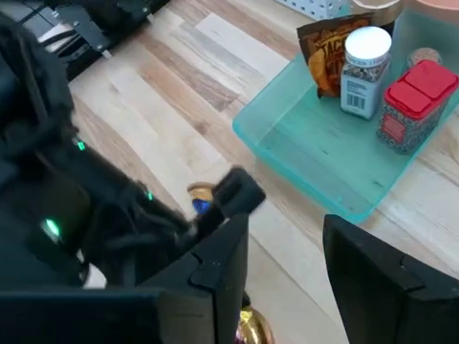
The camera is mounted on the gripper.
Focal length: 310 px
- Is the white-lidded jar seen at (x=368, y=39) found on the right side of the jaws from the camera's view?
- yes
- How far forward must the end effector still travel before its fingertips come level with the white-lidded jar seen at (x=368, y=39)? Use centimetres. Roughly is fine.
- 25 cm
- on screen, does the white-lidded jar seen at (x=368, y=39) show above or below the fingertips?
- above
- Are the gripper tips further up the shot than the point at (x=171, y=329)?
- yes
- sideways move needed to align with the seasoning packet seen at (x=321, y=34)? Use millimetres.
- 57 mm right
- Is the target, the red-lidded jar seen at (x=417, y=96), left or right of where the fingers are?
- right
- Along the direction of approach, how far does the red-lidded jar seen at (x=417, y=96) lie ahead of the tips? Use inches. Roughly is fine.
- 9 in
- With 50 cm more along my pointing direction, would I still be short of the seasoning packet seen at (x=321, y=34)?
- no
